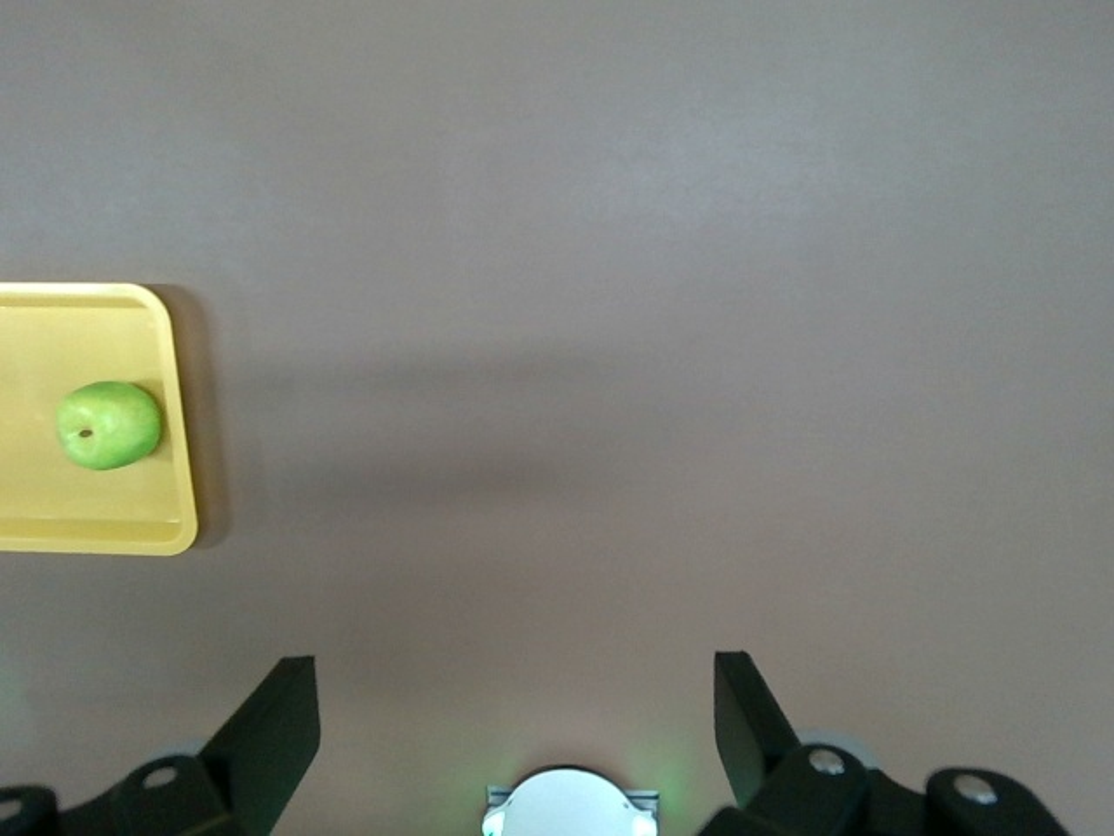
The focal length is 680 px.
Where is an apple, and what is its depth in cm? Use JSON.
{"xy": [108, 425], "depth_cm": 58.9}
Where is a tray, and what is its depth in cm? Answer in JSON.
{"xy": [70, 514], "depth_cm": 68.9}
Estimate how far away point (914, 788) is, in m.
0.701
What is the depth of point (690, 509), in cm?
64.2
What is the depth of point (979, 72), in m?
0.532
